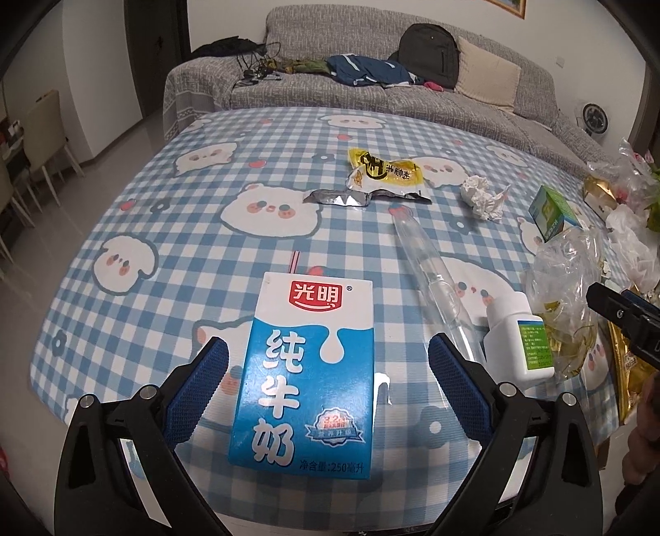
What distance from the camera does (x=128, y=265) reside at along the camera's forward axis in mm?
197

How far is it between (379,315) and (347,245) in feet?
0.23

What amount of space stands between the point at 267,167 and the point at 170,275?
0.589 feet

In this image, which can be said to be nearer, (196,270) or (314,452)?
(314,452)

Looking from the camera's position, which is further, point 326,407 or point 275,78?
point 275,78

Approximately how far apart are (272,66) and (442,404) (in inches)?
56.16

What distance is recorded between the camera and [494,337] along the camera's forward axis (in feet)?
0.48

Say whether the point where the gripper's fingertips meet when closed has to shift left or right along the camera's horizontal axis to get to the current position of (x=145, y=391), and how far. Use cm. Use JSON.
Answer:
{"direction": "left", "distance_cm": 6.1}

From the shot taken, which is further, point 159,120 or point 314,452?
point 159,120

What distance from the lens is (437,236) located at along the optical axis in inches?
9.12

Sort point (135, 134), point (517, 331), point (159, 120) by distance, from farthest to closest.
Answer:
1. point (159, 120)
2. point (135, 134)
3. point (517, 331)

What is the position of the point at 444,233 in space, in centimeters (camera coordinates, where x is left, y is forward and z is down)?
(-11.8, 23.4, -3.7)

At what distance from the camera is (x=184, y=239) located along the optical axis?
0.22 m

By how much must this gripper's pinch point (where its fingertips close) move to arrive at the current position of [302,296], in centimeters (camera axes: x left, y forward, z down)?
(1.3, 0.9, -2.1)

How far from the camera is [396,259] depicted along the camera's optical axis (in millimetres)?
212

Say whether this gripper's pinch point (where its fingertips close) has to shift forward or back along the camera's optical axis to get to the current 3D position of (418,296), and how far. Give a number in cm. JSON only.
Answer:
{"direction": "forward", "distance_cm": 6.0}

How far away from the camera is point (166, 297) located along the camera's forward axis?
0.18 m

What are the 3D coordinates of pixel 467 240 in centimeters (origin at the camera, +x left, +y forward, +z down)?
(-14.4, 23.2, -3.1)

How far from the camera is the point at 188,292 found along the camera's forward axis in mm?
184

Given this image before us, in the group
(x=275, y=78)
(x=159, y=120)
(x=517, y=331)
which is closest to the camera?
(x=517, y=331)

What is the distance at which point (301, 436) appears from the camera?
95 mm

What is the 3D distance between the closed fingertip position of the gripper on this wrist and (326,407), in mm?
38

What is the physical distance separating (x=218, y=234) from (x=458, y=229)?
9.53 inches

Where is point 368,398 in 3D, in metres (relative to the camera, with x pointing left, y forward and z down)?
(-0.019, 0.107, 0.059)

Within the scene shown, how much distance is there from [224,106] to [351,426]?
42.05 inches

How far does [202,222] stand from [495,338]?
278 mm

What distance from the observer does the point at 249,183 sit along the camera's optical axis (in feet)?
0.89
